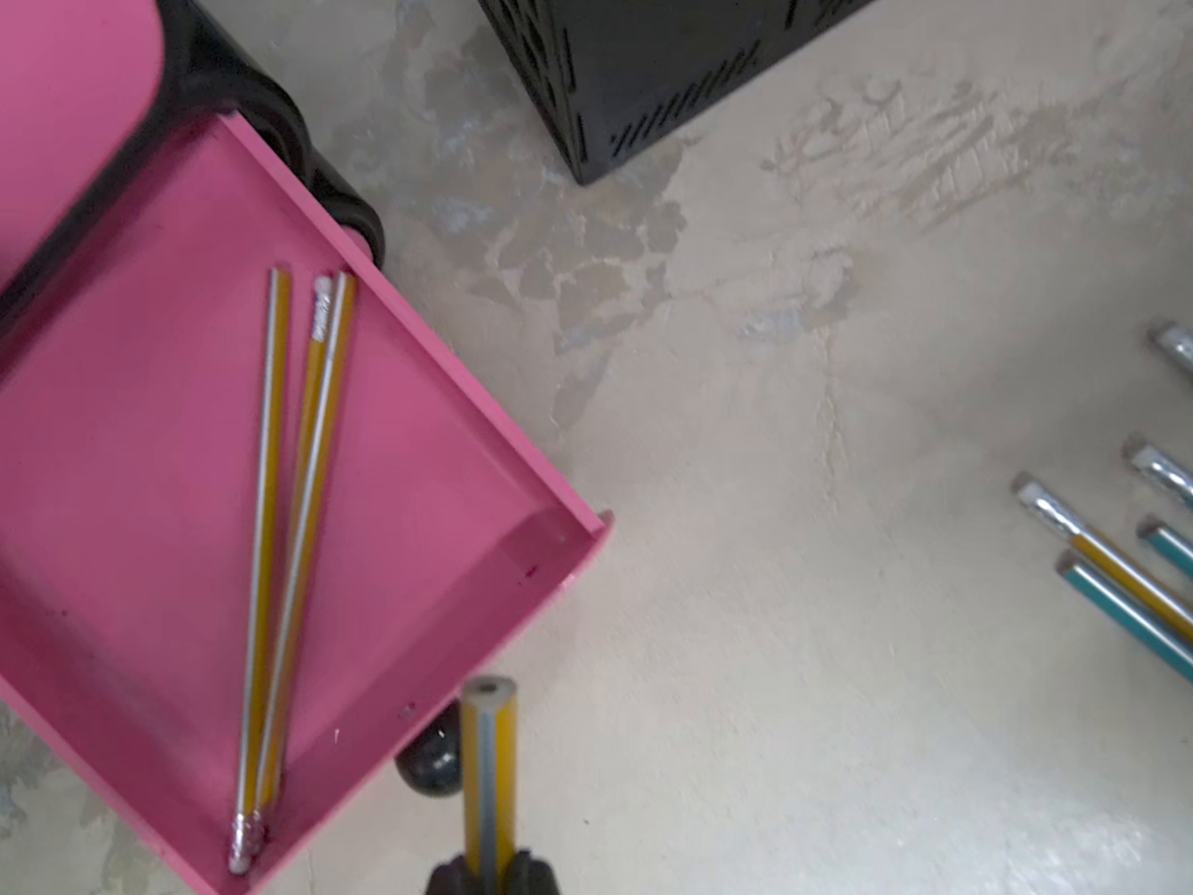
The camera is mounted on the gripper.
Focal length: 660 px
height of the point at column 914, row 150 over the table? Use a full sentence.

Measured up from the table, the point at column 914, row 150 is at 0 mm.

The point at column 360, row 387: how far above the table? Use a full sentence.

The point at column 360, row 387 is 55 mm above the table.

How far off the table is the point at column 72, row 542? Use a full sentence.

Measured up from the table, the point at column 72, row 542 is at 68 mm.

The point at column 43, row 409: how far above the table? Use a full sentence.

The point at column 43, row 409 is 80 mm above the table.

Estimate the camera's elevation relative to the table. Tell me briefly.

The lens's height over the table is 250 mm.

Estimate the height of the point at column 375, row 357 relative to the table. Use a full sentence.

The point at column 375, row 357 is 56 mm above the table.

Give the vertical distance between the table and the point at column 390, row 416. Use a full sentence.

Measured up from the table, the point at column 390, row 416 is at 50 mm.

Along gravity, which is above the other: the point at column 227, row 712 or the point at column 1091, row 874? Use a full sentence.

The one that's higher is the point at column 227, row 712.

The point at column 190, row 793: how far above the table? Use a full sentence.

The point at column 190, row 793 is 48 mm above the table.

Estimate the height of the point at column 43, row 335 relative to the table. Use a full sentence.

The point at column 43, row 335 is 86 mm above the table.

